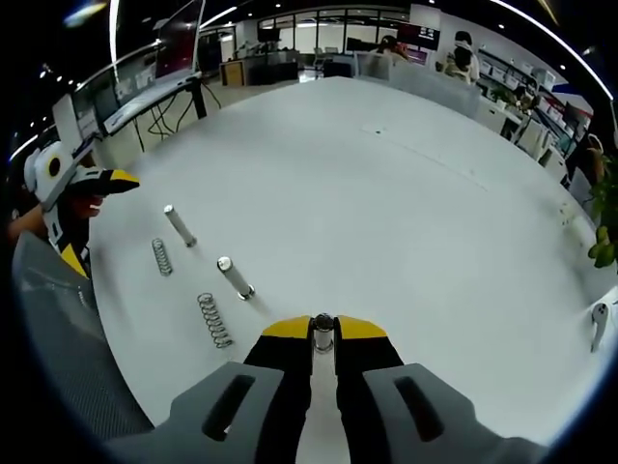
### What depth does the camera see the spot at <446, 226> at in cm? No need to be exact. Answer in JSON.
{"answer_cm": 23}

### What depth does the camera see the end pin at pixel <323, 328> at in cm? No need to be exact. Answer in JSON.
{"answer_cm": 11}

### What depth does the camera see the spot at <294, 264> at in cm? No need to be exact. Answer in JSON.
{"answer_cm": 20}

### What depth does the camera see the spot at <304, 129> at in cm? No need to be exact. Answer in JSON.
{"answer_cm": 40}

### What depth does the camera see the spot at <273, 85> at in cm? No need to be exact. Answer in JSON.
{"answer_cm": 352}

